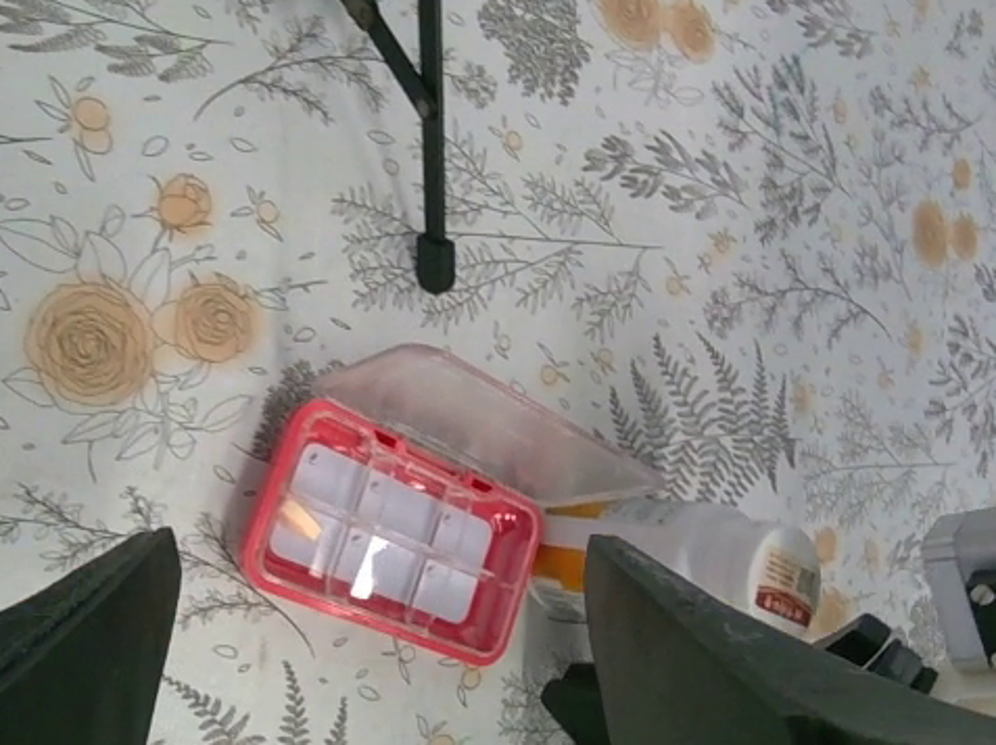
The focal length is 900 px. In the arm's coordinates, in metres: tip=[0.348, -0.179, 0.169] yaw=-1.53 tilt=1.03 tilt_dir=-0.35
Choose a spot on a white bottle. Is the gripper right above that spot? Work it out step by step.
White bottle: at (710, 554)
Going straight down, the gripper lands at: (117, 516)
Offset right in the image ≈ 0.166 m
Offset up in the image ≈ -0.012 m
Image right, in the arm's axes = (cos(yaw), sin(yaw)) = (cos(-1.53), sin(-1.53)) = (0.041, -0.999)
Image up, in the arm's axes = (-sin(yaw), cos(yaw)) = (0.999, 0.041)
Move = offset right × image right + offset up × image up = 0.166 × (0.041, -0.999) + (-0.012) × (0.999, 0.041) = (-0.005, -0.166) m
Goal = tip + move = (0.348, -0.179) + (-0.005, -0.166) = (0.343, -0.345) m
Length of the move = √((-0.005)² + (-0.166)²) = 0.166 m
Lined up (within 0.02 m)? 0.166 ≥ 0.02, so no
